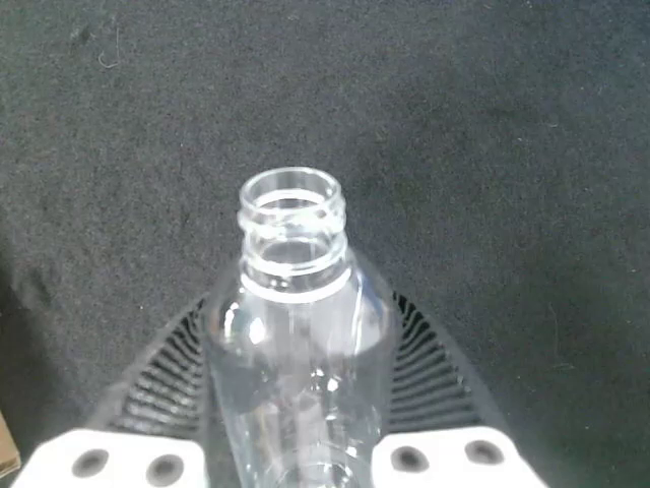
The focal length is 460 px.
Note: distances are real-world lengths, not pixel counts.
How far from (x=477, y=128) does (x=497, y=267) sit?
0.195 feet

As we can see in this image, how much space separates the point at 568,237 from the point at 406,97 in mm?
89

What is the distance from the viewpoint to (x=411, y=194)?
0.649 ft

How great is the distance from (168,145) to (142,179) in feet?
0.06

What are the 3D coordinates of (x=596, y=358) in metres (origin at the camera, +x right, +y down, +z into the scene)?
(0.109, 0.047, 0.182)

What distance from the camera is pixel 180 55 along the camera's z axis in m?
0.22

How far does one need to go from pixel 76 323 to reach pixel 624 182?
24.2 cm

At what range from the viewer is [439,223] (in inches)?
7.68

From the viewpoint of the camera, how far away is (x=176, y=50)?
219 mm

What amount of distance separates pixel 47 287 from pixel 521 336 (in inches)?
8.23

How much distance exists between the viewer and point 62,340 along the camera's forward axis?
21.0 centimetres

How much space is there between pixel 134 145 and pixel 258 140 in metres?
0.06

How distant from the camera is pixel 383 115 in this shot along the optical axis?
0.20 metres

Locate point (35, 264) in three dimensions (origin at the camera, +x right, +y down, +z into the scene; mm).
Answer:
(-132, 12, 216)

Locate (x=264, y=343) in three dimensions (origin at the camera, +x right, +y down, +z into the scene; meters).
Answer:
(-0.012, 0.024, 0.105)

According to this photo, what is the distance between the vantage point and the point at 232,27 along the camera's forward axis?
0.710 ft

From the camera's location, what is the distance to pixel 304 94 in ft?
0.68

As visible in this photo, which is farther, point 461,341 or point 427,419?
point 461,341

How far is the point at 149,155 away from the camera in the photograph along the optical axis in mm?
215
